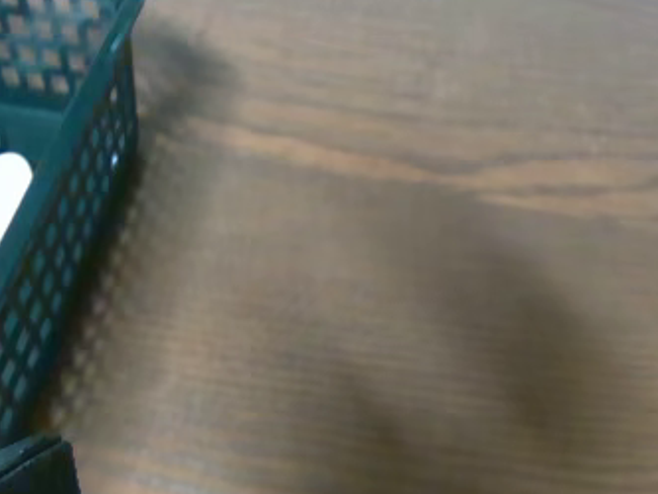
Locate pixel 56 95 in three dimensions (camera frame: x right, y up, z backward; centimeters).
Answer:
(-13.7, 7.6, -33.3)

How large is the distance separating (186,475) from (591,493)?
163 millimetres

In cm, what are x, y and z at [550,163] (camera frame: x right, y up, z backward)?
(12.4, 4.7, -35.1)

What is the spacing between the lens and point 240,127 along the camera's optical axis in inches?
13.77

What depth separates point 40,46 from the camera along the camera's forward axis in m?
0.310

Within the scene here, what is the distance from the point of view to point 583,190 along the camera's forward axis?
34.2cm

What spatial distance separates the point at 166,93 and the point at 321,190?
0.105 metres

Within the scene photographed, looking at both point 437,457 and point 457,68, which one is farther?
point 457,68

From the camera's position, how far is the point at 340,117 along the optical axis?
35.9 centimetres

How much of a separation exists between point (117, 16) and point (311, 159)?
0.390ft

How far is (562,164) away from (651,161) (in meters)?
0.056

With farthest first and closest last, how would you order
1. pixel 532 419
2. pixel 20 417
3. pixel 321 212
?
1. pixel 321 212
2. pixel 532 419
3. pixel 20 417

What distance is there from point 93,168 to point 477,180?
189mm

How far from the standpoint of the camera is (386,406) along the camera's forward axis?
26.9 cm

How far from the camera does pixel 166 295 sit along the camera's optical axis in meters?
0.292

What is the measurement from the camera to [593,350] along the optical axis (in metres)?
0.289

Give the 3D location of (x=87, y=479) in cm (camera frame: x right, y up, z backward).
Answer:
(-9.1, -8.8, -24.7)

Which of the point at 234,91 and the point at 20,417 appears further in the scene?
the point at 234,91

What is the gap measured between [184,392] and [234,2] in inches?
9.97

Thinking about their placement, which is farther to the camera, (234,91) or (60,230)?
(234,91)

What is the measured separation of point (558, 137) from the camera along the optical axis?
0.362 m

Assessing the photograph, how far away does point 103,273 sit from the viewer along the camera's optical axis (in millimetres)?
295

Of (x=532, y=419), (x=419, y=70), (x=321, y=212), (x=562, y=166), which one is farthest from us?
(x=419, y=70)
